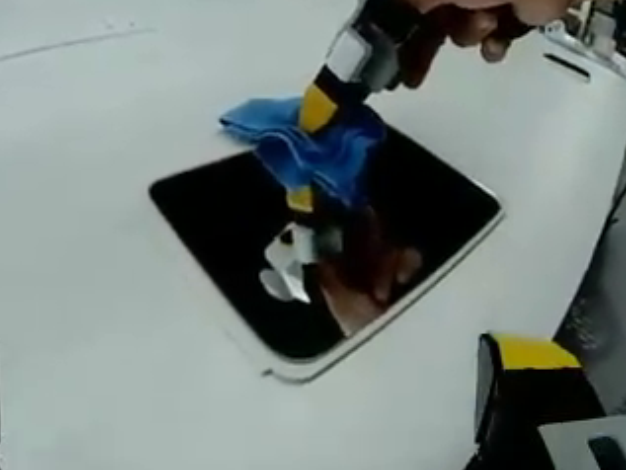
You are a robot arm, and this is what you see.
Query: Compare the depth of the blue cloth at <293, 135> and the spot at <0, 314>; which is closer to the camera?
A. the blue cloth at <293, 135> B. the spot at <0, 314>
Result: B
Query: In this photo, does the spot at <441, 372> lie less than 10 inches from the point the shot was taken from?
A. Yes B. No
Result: A
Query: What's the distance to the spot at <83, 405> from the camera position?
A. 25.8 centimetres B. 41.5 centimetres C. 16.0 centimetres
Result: C
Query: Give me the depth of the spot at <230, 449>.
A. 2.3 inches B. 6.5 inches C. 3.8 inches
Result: B
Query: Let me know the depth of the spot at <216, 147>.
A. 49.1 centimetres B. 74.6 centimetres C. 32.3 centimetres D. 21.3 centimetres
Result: C
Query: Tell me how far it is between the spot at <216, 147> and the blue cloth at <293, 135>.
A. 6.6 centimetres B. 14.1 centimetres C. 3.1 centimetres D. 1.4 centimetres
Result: A
